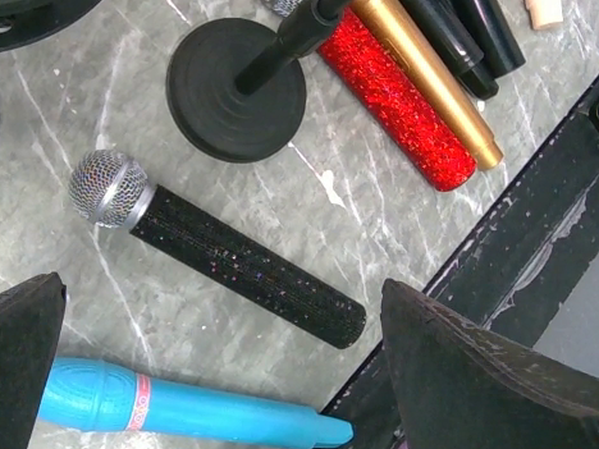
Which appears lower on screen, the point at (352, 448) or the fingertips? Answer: The point at (352, 448)
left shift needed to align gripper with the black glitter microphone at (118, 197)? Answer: Yes
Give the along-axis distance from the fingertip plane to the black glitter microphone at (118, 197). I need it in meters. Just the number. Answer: 0.151
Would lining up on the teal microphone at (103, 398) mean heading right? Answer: No
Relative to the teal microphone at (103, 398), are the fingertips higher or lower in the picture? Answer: Higher
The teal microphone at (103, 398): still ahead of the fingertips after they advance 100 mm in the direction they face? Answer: No
